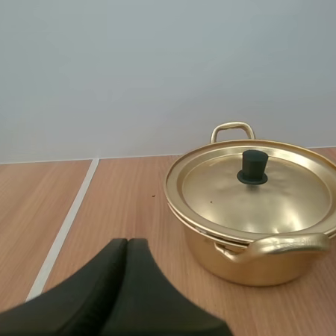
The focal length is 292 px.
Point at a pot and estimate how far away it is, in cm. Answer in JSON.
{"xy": [261, 253], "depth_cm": 18.3}
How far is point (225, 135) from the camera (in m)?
0.47
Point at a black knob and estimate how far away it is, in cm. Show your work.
Position in the image: (252, 165)
Edge pixels: (251, 184), (253, 149)
Size in pixels = √((253 − 251)² + (184 − 149)²) = 35 px
Actual size ≈ 3.1 cm
Distance from the camera = focal length × actual size ÷ size in pixels = 292 × 3.1 ÷ 35 = 25.9 cm
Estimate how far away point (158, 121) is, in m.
0.46
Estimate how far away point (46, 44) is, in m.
0.41
